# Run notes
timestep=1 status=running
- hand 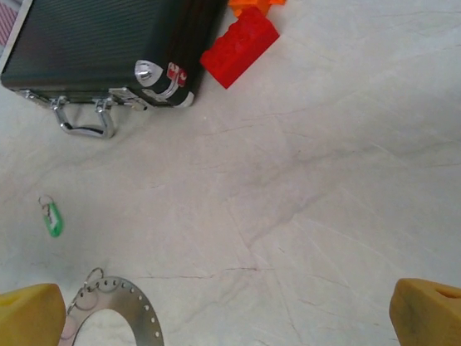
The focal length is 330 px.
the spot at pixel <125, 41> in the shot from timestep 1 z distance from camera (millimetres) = 279
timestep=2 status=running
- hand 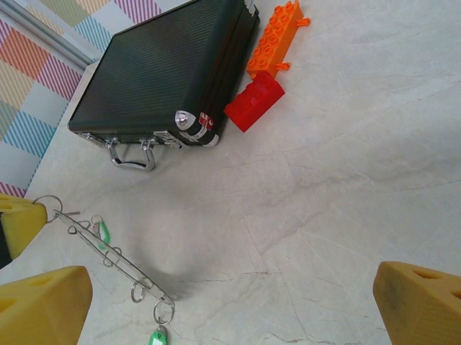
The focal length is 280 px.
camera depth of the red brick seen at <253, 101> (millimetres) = 310
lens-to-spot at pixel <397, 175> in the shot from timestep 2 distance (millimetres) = 214
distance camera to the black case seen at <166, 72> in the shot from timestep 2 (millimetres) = 349
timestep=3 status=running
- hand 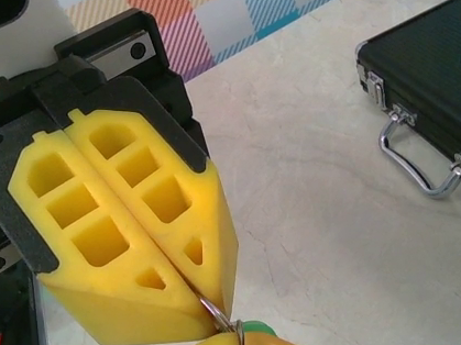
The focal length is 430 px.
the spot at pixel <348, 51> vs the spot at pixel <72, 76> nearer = spot at pixel <72, 76>
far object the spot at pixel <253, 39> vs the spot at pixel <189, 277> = spot at pixel <253, 39>
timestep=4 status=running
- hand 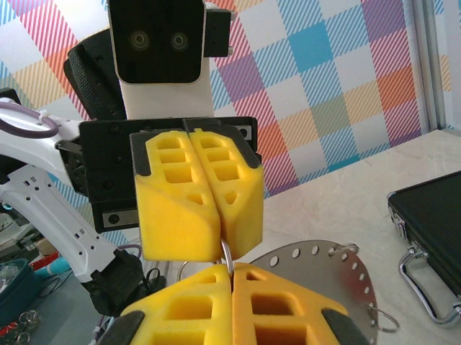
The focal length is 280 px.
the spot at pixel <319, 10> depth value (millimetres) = 626
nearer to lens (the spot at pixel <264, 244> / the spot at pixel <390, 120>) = spot at pixel <264, 244>
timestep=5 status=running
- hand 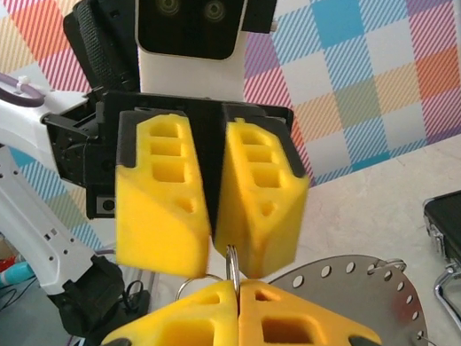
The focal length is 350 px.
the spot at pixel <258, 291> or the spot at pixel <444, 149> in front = spot at pixel <258, 291>
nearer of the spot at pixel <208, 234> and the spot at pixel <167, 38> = spot at pixel <208, 234>
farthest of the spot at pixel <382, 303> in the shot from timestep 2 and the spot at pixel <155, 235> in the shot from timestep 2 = spot at pixel <155, 235> in the shot from timestep 2
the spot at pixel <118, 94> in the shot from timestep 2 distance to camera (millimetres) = 405
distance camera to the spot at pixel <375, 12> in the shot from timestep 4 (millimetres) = 635
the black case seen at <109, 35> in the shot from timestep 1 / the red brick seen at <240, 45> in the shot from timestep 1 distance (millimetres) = 124
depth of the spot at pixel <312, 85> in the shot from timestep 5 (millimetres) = 706
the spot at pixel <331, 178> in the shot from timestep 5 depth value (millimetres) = 795
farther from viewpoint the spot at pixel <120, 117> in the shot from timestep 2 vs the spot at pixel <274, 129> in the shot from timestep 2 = spot at pixel <120, 117> in the shot from timestep 2
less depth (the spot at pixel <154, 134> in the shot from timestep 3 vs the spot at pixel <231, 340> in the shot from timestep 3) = spot at pixel <231, 340> in the shot from timestep 3
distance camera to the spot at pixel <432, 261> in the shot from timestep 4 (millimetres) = 366
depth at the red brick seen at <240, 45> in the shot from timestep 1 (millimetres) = 273
